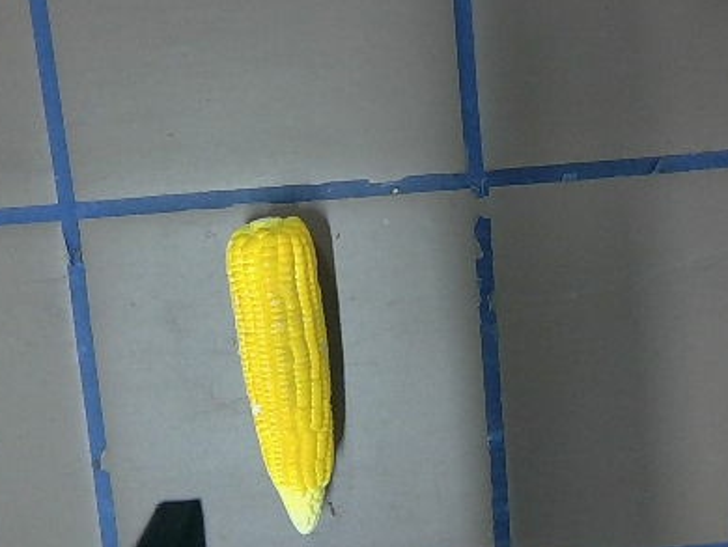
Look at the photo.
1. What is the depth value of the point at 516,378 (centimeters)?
52.3 cm
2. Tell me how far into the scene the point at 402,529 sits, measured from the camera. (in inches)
21.5 in
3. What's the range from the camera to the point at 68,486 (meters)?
0.551 m
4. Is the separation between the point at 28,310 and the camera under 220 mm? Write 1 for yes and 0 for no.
0
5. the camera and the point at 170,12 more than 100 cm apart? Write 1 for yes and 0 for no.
0
